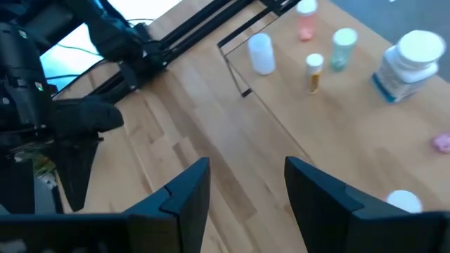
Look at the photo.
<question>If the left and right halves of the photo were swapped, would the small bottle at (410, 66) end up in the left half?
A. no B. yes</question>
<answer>B. yes</answer>
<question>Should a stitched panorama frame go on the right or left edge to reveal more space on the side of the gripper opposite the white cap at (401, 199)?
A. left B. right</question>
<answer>A. left</answer>
